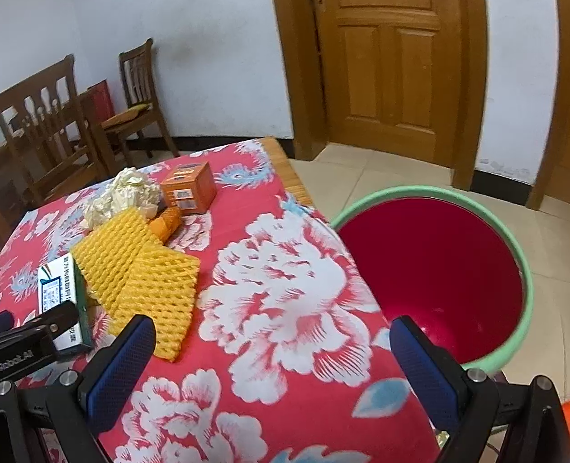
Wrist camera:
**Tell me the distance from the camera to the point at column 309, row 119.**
~143.3 centimeters.

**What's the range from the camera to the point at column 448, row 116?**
~119.7 centimeters.

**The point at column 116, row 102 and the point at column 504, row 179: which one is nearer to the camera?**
The point at column 504, row 179.

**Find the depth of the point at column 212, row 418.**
~13.8 centimeters.

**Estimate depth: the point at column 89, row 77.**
~184.1 centimeters.

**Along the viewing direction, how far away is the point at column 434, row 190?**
~30.8 centimeters.

